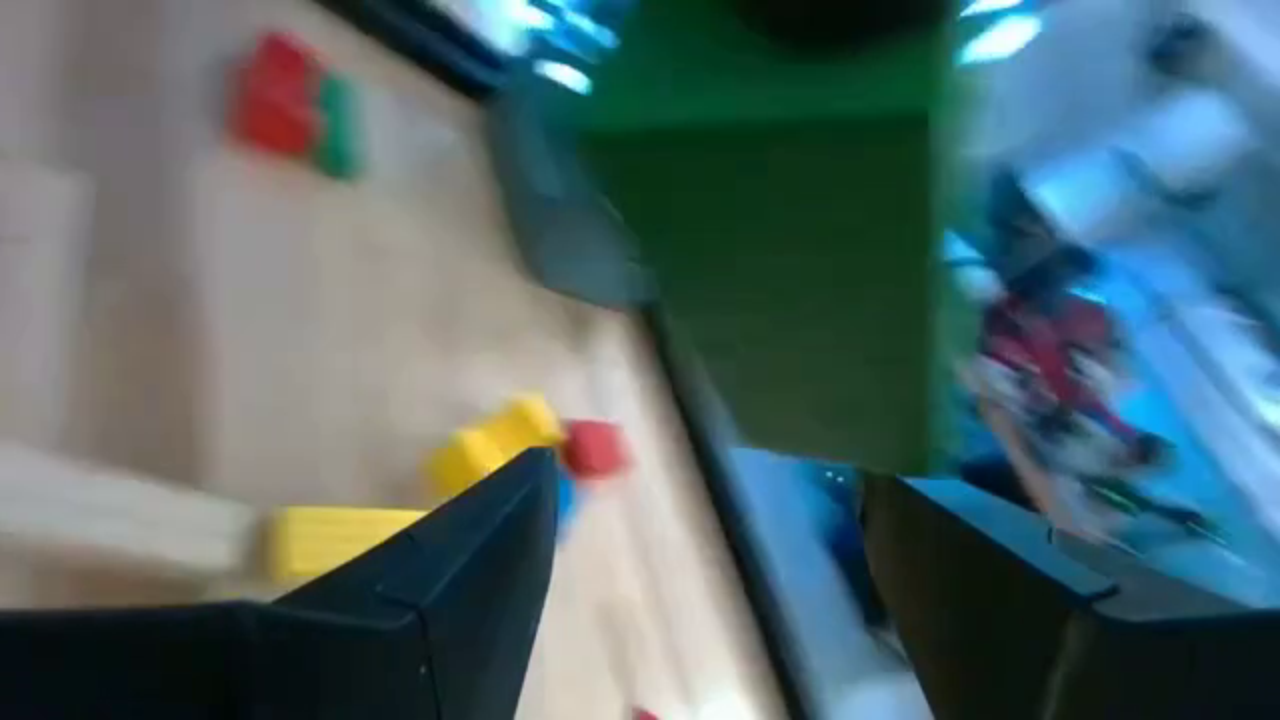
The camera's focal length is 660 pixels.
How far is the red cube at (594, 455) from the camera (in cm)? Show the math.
Physical span ≈ 3.3 cm
Endpoints: (594, 421), (594, 477)
Span in the image = 477 - 421 = 56 px
Depth = focal length * physical span / span in the image = 660 * 3.3 / 56 = 38.9 cm
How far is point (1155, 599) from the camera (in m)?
0.058
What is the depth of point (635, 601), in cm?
35.6
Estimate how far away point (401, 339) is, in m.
0.326
